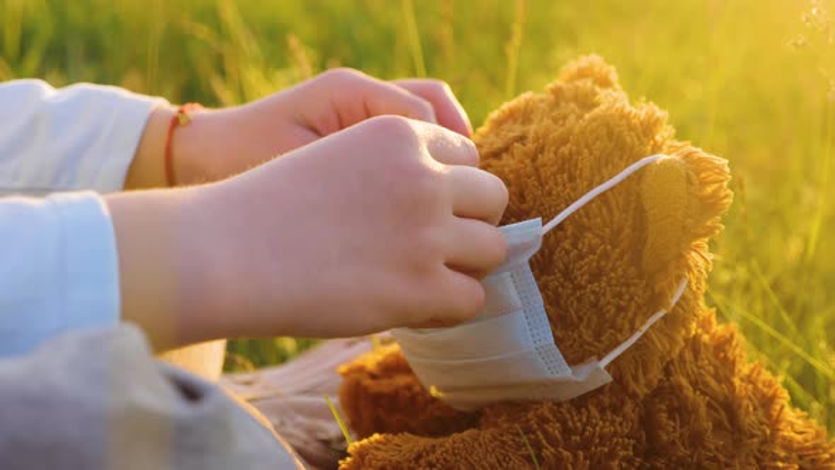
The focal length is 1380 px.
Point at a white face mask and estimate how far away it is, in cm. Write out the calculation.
Position in the image: (511, 334)
Opposite edges: (440, 397), (661, 156)
Size in pixels = sqrt((661 - 440)**2 + (397 - 156)**2) = 327 px
Physical size ~ 11.4 cm
Distance from the camera = focal length * physical size / size in pixels = 1380 * 11.4 / 327 = 48.1 cm
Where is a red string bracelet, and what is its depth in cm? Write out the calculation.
Position in the image: (170, 138)
Opposite edges: (166, 181), (186, 104)
Size in pixels = sqrt((186 - 166)**2 + (181 - 104)**2) = 80 px
Physical size ~ 3.6 cm
Distance from the camera = focal length * physical size / size in pixels = 1380 * 3.6 / 80 = 62.1 cm
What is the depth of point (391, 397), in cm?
54.6
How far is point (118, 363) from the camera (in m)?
0.369
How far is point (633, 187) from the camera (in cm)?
48.4
